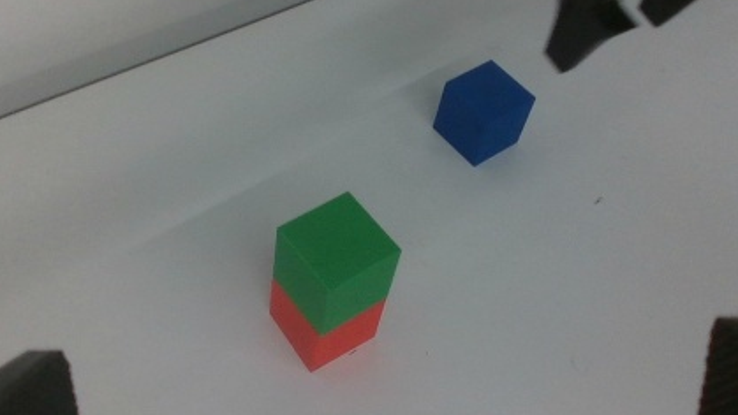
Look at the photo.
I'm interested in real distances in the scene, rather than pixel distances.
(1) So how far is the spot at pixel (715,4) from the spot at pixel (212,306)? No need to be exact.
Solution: ~57 cm
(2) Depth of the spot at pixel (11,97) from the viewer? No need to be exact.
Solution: ~65 cm
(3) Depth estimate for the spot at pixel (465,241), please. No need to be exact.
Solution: ~56 cm
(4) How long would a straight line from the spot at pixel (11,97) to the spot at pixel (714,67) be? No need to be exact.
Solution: ~60 cm
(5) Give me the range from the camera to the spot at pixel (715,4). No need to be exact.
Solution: ~77 cm
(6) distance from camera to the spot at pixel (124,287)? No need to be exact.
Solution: ~50 cm
